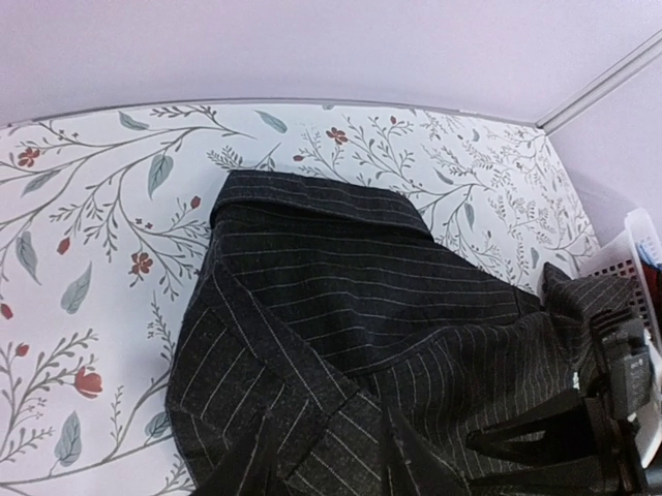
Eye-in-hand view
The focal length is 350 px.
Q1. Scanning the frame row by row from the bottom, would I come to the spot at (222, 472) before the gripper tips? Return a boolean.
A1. true

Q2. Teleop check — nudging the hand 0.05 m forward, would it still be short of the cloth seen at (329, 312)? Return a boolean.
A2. true

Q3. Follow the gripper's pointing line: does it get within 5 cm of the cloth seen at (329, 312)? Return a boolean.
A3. true

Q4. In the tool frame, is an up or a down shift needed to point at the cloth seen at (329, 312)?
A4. down

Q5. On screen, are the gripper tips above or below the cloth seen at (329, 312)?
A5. below

